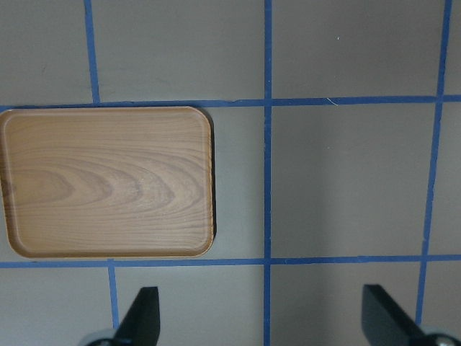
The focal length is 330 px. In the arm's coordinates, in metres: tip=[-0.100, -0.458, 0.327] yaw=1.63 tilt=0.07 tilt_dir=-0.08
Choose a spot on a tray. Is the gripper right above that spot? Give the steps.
Tray: at (101, 182)
Where the gripper would land: (243, 173)
Error right in the picture ≈ -0.209 m
Error up in the picture ≈ -0.012 m
Picture right, in the arm's axes = (cos(yaw), sin(yaw)) = (cos(1.63), sin(1.63)) = (-0.059, 0.998)
Picture up, in the arm's axes = (-sin(yaw), cos(yaw)) = (-0.998, -0.059)
Move = error right * picture right + error up * picture up = -0.209 * (-0.059, 0.998) + (-0.012) * (-0.998, -0.059) = (0.024, -0.208) m
Goal = tip + move = (-0.100, -0.458) + (0.024, -0.208) = (-0.076, -0.666) m
Length of the move = sqrt(0.024^2 + (-0.208)^2) = 0.209 m
Lined up (within 0.02 m)? 0.209 >= 0.02, so no
